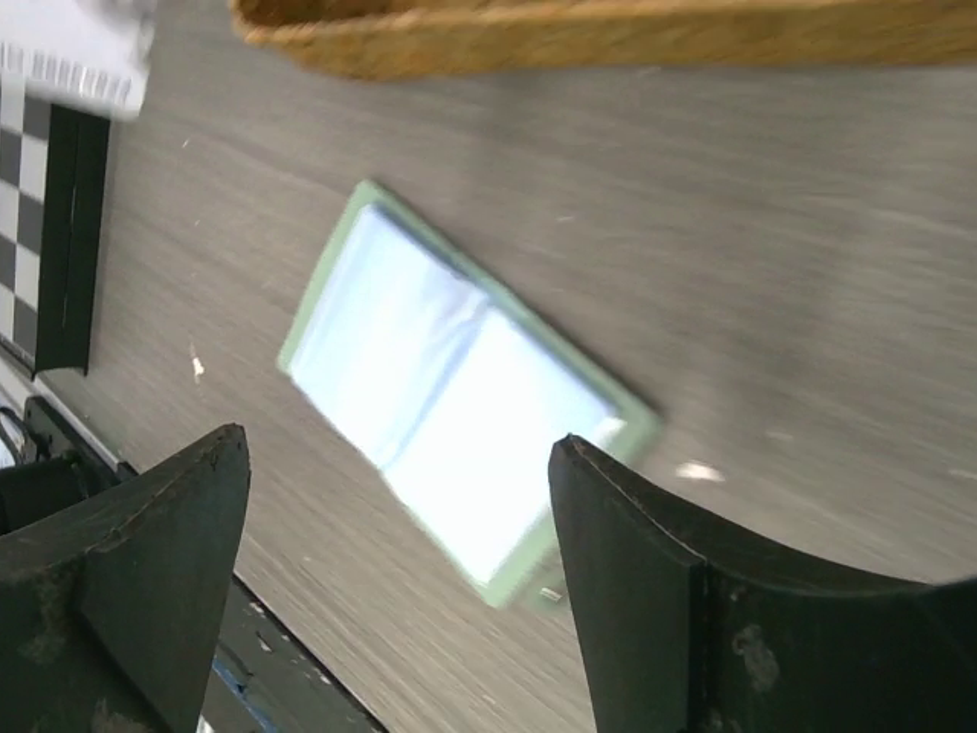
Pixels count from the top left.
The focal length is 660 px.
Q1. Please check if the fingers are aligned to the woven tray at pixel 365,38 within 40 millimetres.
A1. yep

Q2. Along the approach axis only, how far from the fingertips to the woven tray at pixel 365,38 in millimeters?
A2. around 143 millimetres

